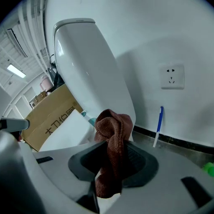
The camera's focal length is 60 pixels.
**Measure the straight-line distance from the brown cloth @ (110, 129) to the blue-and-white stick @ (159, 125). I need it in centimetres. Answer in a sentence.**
I get 26.7 centimetres.

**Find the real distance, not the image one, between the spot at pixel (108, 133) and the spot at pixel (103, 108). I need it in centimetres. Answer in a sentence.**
They're about 7.0 centimetres apart.

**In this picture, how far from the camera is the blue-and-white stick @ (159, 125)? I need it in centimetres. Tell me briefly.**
Somewhere near 22.8 centimetres.

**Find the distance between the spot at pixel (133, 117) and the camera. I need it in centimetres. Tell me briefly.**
Approximately 23.5 centimetres.

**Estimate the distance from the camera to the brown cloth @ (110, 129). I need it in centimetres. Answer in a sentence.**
That's 10.5 centimetres.

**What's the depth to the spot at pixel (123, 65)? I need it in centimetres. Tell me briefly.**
24.6 centimetres or so.

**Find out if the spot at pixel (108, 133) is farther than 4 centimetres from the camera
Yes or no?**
yes

